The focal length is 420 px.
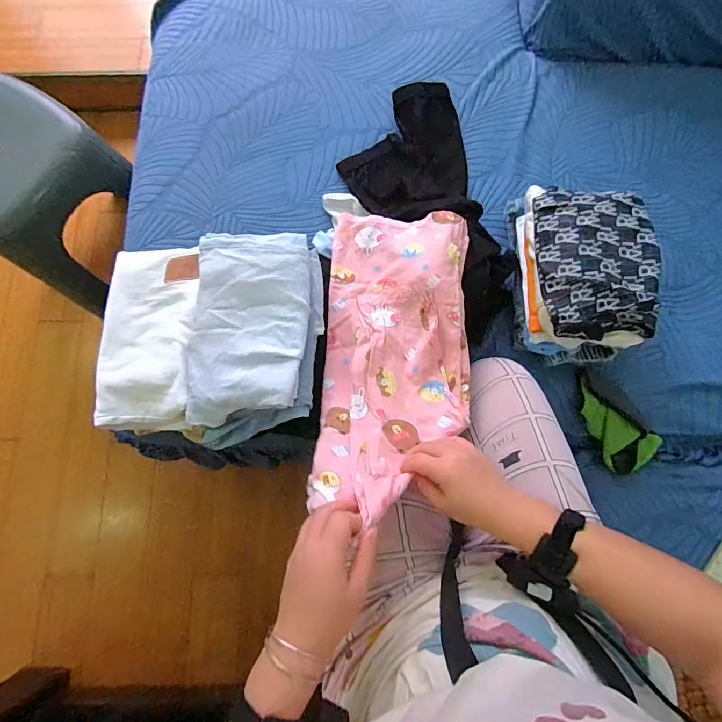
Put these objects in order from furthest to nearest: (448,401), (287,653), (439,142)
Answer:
(439,142) → (448,401) → (287,653)

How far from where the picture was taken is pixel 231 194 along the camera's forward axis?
0.817 m

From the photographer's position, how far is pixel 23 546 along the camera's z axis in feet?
3.924

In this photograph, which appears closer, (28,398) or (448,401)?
(448,401)

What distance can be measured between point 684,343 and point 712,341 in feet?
0.172

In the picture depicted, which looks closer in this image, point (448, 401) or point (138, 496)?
point (448, 401)

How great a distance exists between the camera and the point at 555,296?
23.21 inches

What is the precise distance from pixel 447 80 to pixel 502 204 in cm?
29.6

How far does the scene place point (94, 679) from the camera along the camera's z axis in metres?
1.085

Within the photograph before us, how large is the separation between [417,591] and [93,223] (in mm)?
1211

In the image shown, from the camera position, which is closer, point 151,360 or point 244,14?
point 151,360

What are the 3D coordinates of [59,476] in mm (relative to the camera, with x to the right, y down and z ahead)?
(-798, 308, 1180)

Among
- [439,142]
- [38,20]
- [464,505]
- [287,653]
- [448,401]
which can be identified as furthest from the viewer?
[38,20]

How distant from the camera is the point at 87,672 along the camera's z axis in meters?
1.096

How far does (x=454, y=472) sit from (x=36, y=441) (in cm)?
120.7

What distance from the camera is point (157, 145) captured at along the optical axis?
84.0 centimetres

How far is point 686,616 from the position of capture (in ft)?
1.090

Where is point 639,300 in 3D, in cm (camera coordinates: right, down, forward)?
(37.7, -8.2, 55.3)

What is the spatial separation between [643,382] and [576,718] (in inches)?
23.31

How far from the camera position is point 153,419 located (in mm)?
613

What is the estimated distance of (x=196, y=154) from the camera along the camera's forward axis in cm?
83.3

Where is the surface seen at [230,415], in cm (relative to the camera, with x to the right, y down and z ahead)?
(-16.9, 7.1, 56.6)

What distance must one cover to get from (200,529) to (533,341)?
979 millimetres
